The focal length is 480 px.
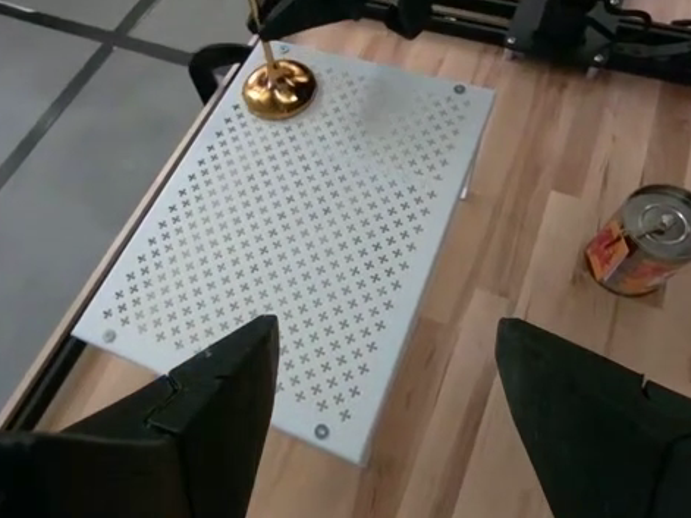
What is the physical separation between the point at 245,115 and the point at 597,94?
0.444 meters

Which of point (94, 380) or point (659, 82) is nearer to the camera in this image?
point (94, 380)

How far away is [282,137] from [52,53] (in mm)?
2169

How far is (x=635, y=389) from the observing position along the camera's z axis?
70 mm

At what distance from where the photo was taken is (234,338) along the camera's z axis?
0.309ft

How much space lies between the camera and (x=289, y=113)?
0.415 metres

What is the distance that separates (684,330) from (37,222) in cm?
184.9

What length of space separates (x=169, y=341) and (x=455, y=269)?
0.301 metres

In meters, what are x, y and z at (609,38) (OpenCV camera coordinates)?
(0.334, -0.279, 0.599)

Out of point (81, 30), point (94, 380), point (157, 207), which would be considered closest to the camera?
point (157, 207)

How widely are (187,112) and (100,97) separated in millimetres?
395

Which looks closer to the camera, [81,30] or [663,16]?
[663,16]

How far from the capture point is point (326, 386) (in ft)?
1.032

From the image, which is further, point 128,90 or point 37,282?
point 128,90

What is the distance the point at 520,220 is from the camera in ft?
1.727

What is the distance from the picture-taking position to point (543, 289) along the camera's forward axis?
48.9cm

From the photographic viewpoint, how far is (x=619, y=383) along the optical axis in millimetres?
72

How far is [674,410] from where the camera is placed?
6.4 centimetres

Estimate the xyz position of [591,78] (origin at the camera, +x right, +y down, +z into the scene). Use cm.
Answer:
(31.4, -23.0, 60.3)

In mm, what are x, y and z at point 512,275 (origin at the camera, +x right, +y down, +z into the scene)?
(176, 17, 500)

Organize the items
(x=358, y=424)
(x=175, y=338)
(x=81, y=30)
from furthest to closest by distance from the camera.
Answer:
(x=81, y=30) → (x=175, y=338) → (x=358, y=424)

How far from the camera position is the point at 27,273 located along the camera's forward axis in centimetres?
155.7
